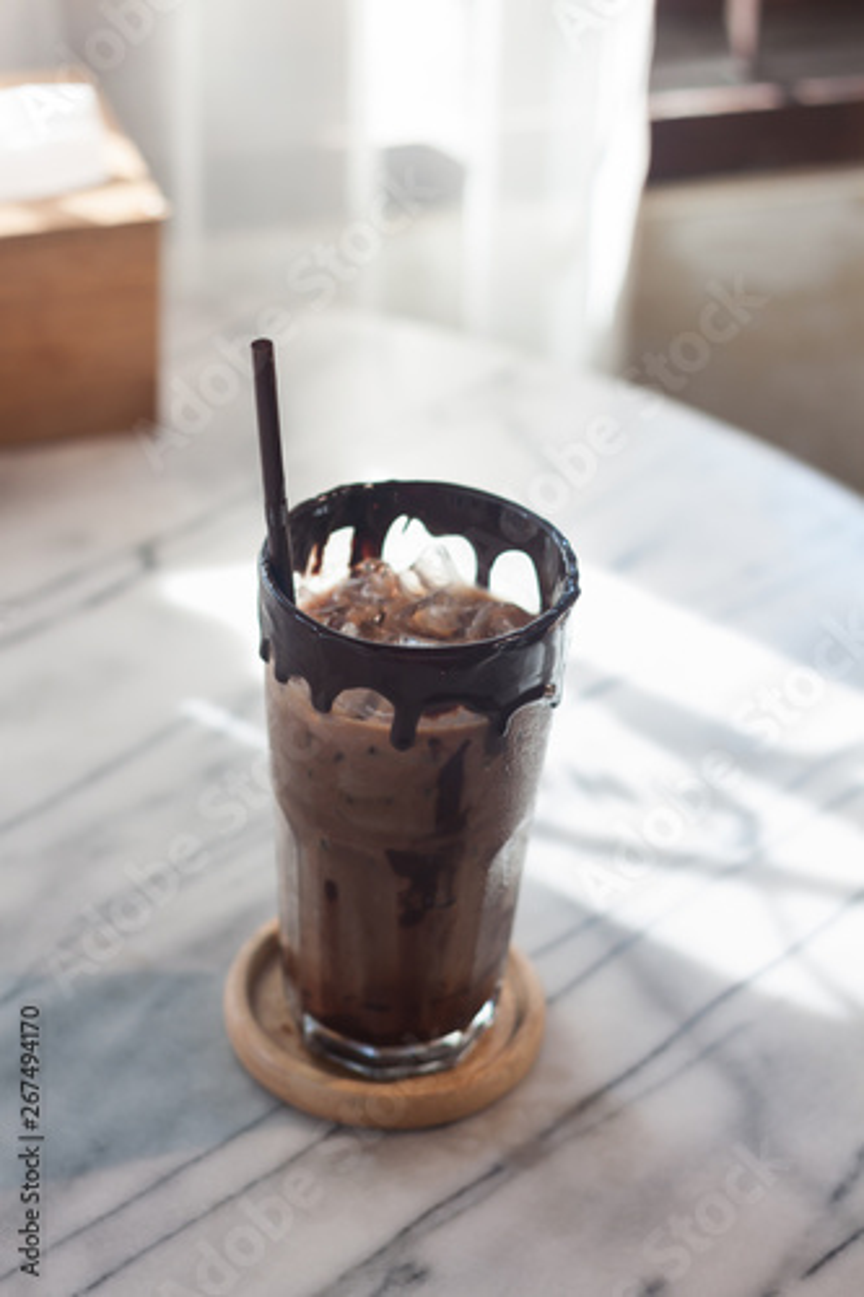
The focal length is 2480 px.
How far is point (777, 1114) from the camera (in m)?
0.75
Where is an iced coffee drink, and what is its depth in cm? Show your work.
Location: (408, 774)
Edges: (382, 1075), (429, 483)
Size in pixels = √((429 − 382)² + (1075 − 483)²) = 594 px
Physical size ≈ 17.2 cm
Distance = focal length × physical size ÷ size in pixels = 2480 × 17.2 ÷ 594 = 71.8 cm
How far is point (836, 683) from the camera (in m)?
0.94
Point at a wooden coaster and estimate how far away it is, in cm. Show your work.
Location: (356, 1093)
Edges: (229, 1033), (530, 1067)
Size in pixels = √((530 − 229)² + (1067 − 1033)²) = 303 px
Physical size ≈ 9.2 cm
Distance = focal length × physical size ÷ size in pixels = 2480 × 9.2 ÷ 303 = 75.3 cm
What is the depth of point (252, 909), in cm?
81.7
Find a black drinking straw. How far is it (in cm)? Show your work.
Location: (273, 463)
Edges: (260, 338), (291, 600)
Size in pixels = √((291 − 260)² + (600 − 338)²) = 264 px
Physical size ≈ 7.2 cm
Distance = focal length × physical size ÷ size in pixels = 2480 × 7.2 ÷ 264 = 67.6 cm
